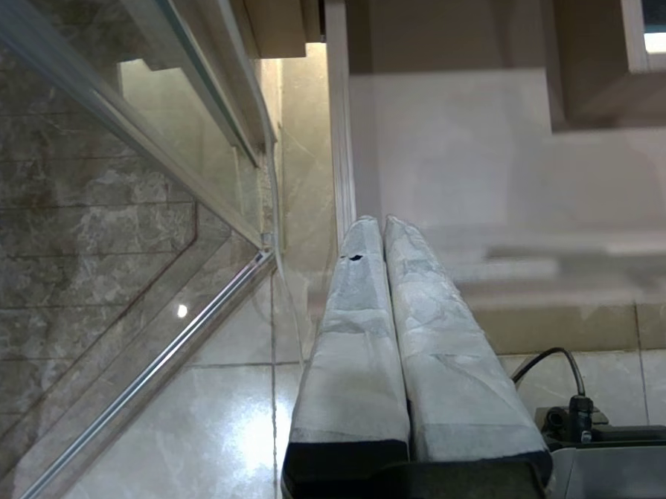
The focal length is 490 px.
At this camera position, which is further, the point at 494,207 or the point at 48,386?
the point at 48,386

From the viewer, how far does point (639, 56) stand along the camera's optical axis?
40.4 cm

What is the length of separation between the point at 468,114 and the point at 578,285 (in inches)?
8.44

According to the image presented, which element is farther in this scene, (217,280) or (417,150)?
(217,280)

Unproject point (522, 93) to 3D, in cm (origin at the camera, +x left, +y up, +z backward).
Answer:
(-20.4, 16.9, -51.8)

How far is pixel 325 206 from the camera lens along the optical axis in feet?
2.517

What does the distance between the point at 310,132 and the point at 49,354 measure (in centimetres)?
52.0

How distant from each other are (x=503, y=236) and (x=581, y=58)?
0.191 meters

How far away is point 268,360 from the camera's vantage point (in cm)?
72.5

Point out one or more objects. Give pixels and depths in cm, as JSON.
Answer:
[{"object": "metal rail", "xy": [171, 164], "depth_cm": 31.5}]

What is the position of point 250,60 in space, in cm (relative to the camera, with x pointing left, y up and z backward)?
(8.7, 20.0, -51.2)

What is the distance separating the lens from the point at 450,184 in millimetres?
508

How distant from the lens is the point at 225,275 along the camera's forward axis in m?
0.733

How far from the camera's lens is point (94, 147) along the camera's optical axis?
76.2cm

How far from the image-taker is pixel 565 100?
51.4cm

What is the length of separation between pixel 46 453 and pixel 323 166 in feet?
1.954

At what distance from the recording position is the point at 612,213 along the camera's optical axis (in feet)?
1.636
